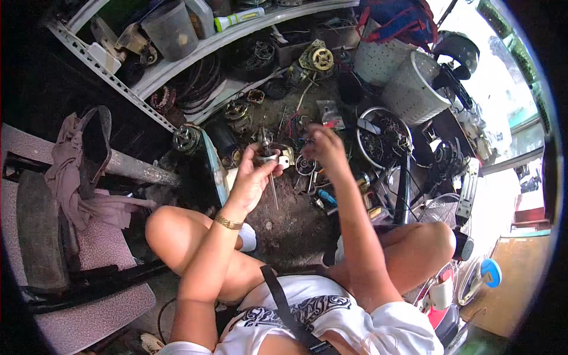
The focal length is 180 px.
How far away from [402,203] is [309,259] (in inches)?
17.53

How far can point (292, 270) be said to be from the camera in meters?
0.71

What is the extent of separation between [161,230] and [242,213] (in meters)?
0.18

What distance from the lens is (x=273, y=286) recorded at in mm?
297

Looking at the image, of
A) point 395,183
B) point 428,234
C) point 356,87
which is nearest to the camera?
point 428,234

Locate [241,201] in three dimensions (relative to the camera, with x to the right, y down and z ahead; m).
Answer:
(-0.064, 0.042, 0.324)

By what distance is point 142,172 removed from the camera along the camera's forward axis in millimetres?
437

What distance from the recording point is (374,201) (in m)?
0.74

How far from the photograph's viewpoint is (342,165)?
1.208 feet

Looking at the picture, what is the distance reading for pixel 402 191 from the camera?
22.46 inches

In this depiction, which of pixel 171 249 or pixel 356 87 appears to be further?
pixel 356 87

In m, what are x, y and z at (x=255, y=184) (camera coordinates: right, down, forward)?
(-0.039, 0.011, 0.332)

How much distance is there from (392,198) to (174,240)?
83.1 cm

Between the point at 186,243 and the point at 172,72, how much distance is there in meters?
0.51

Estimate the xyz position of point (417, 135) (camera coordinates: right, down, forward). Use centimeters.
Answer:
(70.7, -21.3, 70.7)

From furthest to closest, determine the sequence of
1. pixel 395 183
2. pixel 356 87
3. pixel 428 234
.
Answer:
pixel 356 87 > pixel 395 183 > pixel 428 234

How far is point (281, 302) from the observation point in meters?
0.26

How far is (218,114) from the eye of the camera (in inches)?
31.11

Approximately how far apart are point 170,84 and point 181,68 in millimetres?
158

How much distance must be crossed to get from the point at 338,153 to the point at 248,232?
17.85 inches

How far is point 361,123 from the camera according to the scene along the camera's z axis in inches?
27.48

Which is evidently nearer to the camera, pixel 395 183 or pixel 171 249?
pixel 171 249
